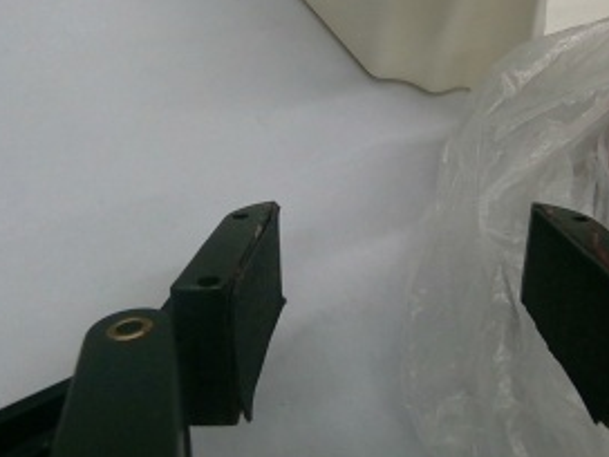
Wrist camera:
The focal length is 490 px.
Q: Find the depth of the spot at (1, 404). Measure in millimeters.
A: About 107 mm.
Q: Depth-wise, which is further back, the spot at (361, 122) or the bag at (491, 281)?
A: The spot at (361, 122).
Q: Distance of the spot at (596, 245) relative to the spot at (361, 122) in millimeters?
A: About 99 mm.
